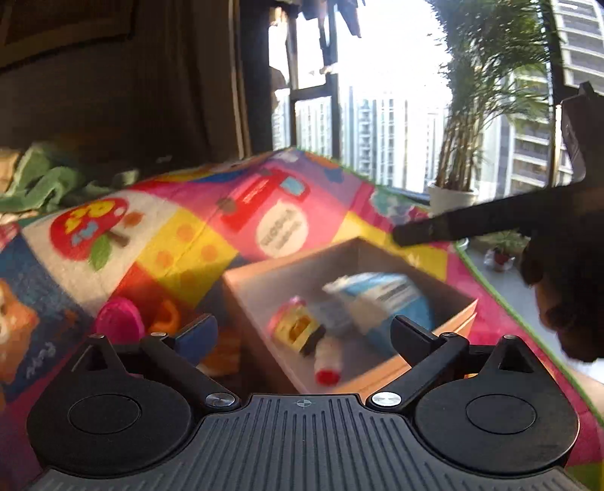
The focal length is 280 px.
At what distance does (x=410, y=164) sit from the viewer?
233.6 centimetres

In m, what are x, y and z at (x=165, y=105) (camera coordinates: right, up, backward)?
(-0.475, 0.497, -0.811)

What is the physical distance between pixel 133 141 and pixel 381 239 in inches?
32.30

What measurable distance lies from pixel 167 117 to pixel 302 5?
4.607 feet

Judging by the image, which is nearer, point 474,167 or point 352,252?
point 352,252

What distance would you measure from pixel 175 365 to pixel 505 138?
7.469 feet

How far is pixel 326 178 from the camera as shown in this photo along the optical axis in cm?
51.6

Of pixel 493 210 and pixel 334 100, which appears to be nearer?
pixel 493 210

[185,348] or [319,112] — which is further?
[319,112]

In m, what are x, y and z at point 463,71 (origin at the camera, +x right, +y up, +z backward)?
(0.972, 1.069, -1.252)

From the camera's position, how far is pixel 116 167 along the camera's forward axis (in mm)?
719

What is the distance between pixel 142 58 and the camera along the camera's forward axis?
765 mm

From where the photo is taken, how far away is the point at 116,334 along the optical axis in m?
0.254

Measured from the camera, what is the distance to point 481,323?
30.7 cm

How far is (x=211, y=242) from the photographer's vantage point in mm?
362

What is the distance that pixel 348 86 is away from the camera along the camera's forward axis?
2.410 meters

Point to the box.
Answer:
[459,315]

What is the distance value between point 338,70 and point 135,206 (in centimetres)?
262.6
